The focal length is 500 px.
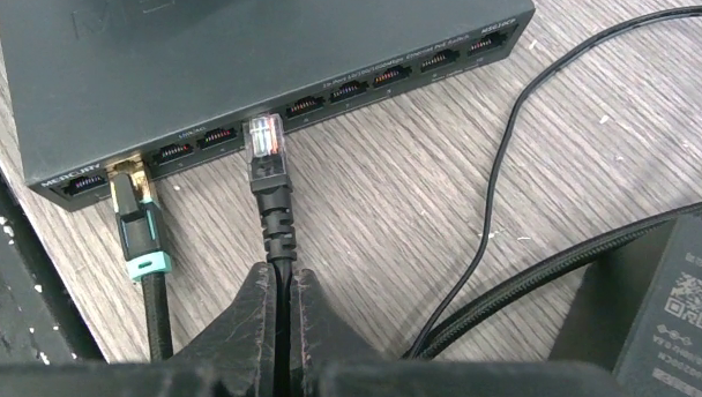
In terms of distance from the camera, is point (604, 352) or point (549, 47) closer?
point (604, 352)

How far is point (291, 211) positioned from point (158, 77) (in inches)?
2.19

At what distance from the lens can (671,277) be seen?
0.11m

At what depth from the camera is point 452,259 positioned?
0.506ft

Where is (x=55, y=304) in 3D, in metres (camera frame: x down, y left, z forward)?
(0.033, 0.093, 0.147)

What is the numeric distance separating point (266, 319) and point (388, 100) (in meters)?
0.10

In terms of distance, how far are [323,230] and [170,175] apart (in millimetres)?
54

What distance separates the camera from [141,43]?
14.6cm

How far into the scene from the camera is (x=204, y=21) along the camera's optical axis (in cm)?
15.0

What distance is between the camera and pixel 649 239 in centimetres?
12.3

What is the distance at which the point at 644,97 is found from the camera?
0.572ft

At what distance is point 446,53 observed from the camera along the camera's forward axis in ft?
0.53

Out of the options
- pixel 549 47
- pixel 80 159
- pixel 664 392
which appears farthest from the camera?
pixel 549 47

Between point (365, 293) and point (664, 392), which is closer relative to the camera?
point (664, 392)

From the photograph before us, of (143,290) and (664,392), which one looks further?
(143,290)

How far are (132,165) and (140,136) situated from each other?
11mm

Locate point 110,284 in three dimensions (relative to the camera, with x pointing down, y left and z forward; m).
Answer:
(0.027, 0.076, 0.149)

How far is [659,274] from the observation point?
4.36 inches

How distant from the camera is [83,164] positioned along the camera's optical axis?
133mm

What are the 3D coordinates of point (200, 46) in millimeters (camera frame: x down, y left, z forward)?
(-45, 45, 147)

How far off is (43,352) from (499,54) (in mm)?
174

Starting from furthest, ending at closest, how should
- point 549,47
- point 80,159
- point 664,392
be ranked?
point 549,47, point 80,159, point 664,392

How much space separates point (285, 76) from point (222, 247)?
2.19 inches
